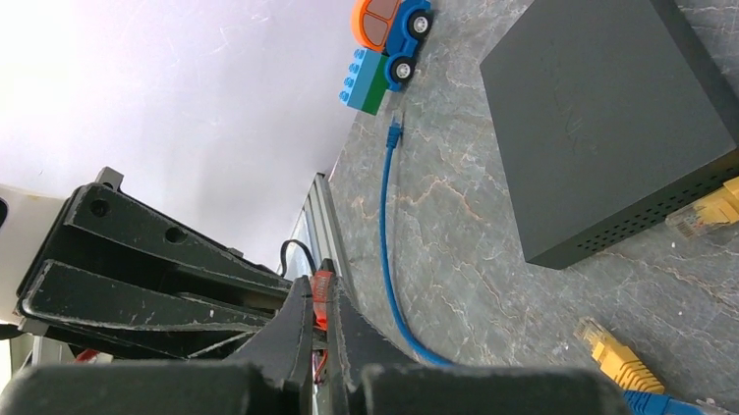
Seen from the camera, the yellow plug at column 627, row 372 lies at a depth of eighteen centimetres.
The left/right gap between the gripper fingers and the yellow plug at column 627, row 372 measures thirteen centimetres right.
